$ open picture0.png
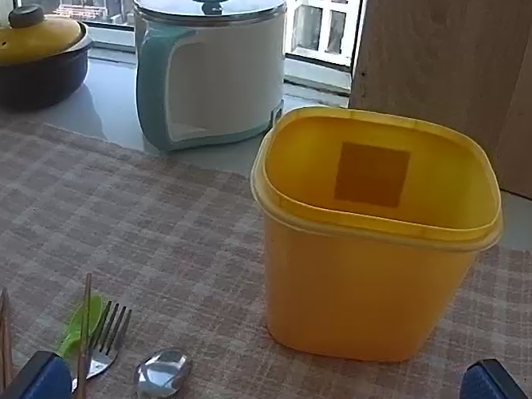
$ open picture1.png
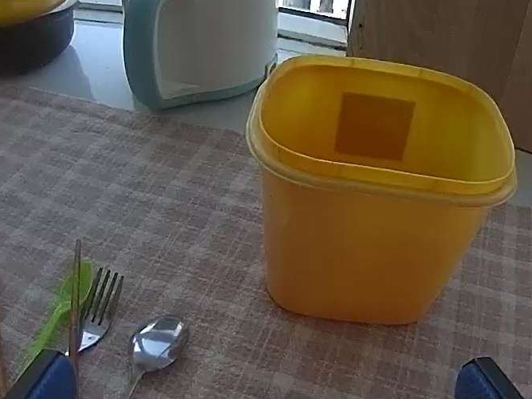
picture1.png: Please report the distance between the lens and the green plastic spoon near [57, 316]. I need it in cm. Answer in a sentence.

The camera's distance to the green plastic spoon near [57, 316] comes out to 31 centimetres.

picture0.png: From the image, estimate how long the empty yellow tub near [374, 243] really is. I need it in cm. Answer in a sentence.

At full length, the empty yellow tub near [374, 243] measures close to 17 centimetres.

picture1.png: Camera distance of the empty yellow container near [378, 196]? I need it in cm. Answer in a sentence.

From where the picture was taken, the empty yellow container near [378, 196] is about 23 centimetres away.

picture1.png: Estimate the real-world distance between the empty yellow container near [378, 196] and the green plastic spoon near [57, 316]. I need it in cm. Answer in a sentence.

The distance separating the empty yellow container near [378, 196] and the green plastic spoon near [57, 316] is roughly 23 centimetres.

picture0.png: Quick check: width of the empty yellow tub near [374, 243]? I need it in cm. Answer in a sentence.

A gripper closing on the empty yellow tub near [374, 243] needs an opening of about 12 centimetres.

